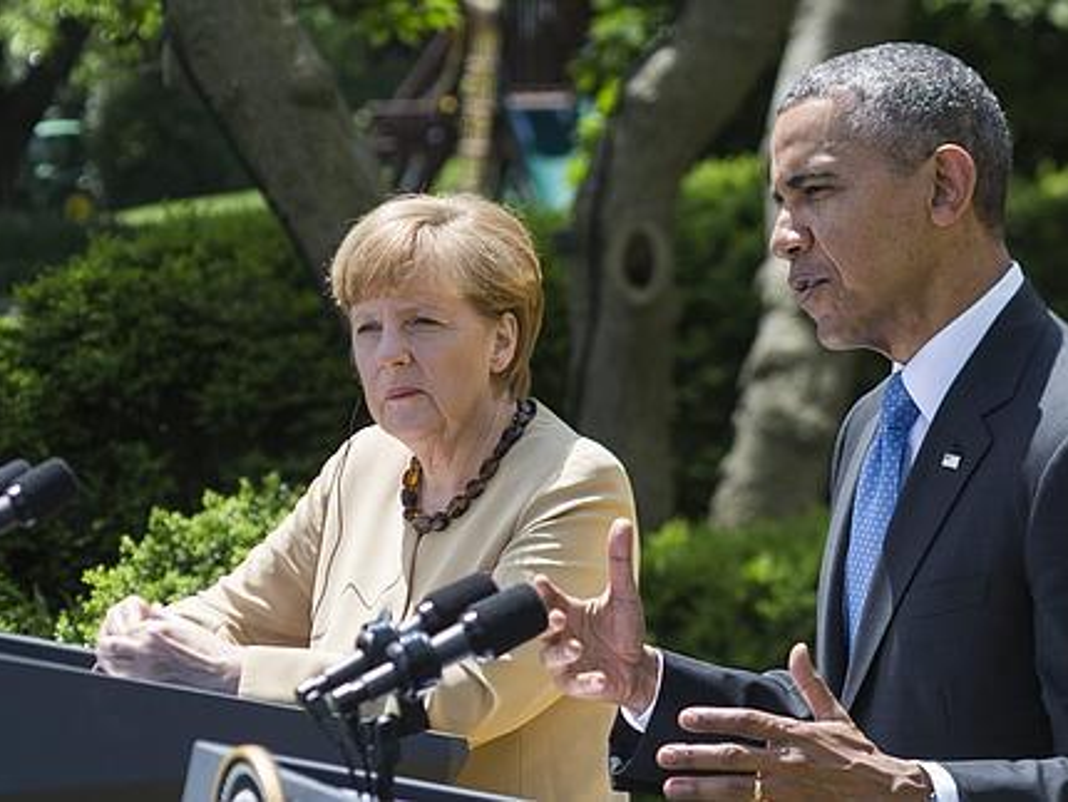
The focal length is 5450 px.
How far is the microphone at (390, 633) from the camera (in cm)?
628.9
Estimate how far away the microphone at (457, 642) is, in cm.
621.1
